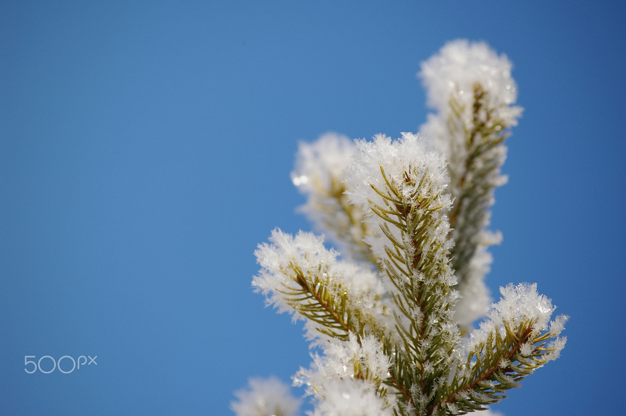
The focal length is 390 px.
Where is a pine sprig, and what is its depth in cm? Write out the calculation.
Position in the image: (472, 173)
Endpoints: (461, 286), (482, 87)
Size in pixels = sqrt((482 - 461)**2 + (286 - 87)**2) = 200 px
Actual size ~ 6.5 cm
Distance from the camera = focal length * actual size / size in pixels = 390 * 6.5 / 200 = 12.7 cm
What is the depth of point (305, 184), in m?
0.162
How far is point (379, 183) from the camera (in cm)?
8.6
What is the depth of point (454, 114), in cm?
12.9
